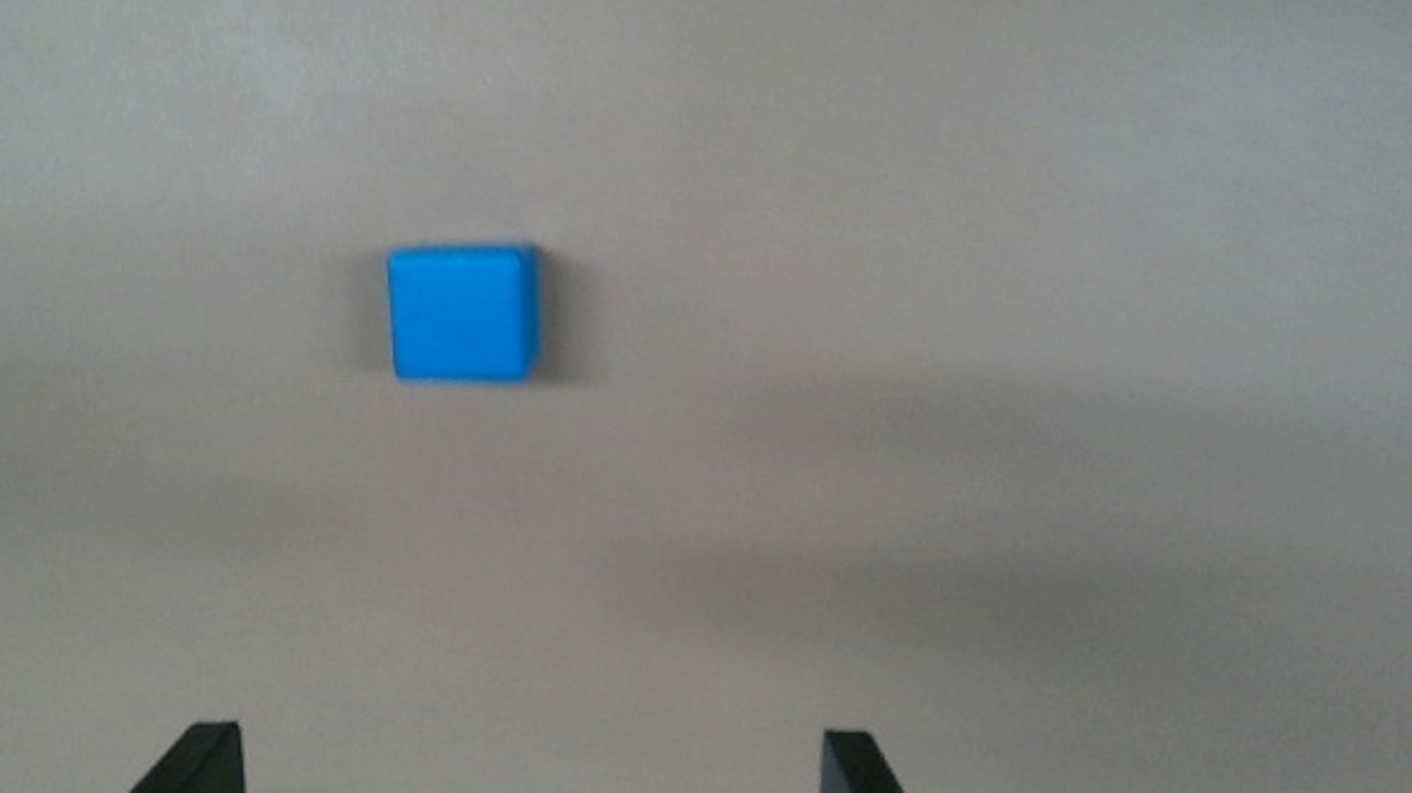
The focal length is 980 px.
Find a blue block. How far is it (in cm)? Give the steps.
Pixel: (462, 297)
Edge pixels: (391, 312), (538, 312)
Apparent span = 538 - 391 = 147 px
Actual span ≈ 5.6 cm
Depth = focal length * actual span / apparent span = 980 * 5.6 / 147 = 37.3 cm
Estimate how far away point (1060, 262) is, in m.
0.398
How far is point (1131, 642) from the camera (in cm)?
43.1
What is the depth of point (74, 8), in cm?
39.7
